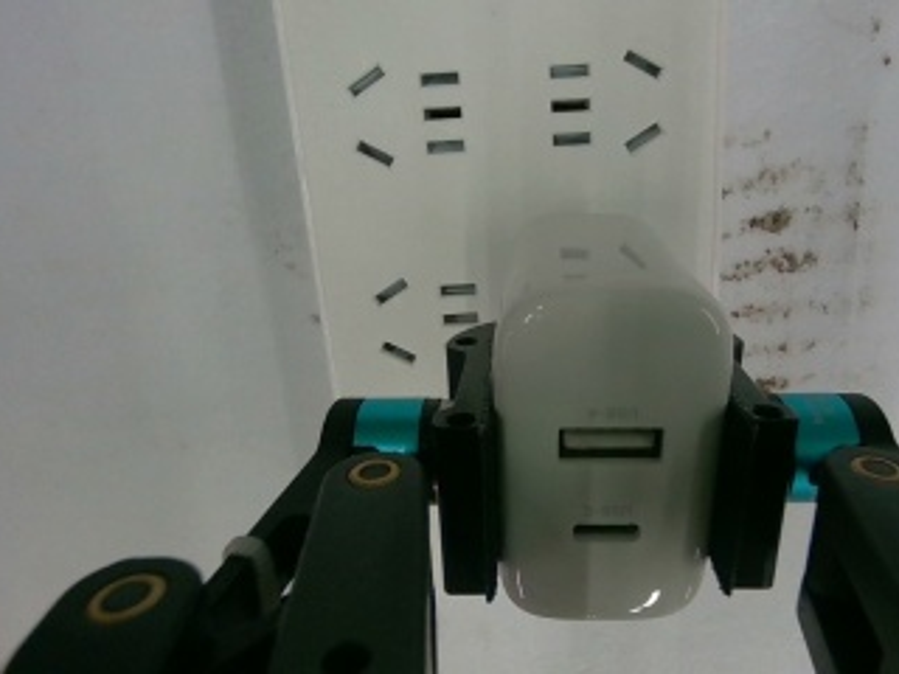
Before I go further, how long is the white plug?
=> about 75 mm
Can you tell whether the white plug is broader than 20 mm? True or false?
=> true
How far into the scene is the white plug, counting from the camera?
=> about 79 mm
